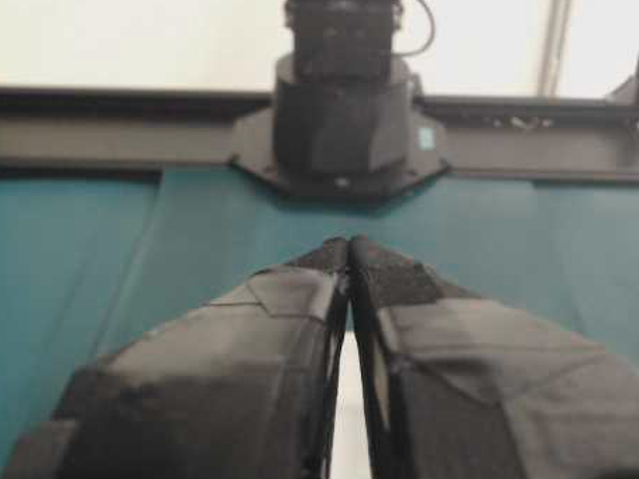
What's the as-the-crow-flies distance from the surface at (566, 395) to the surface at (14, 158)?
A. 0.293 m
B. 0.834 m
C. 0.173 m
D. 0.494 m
B
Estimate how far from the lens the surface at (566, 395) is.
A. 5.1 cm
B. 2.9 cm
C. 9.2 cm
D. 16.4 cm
C
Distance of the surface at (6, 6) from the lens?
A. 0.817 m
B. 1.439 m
B
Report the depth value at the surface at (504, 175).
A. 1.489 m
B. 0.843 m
B
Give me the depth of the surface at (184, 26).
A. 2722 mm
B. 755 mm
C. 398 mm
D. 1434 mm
D
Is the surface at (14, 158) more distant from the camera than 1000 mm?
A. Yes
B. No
B
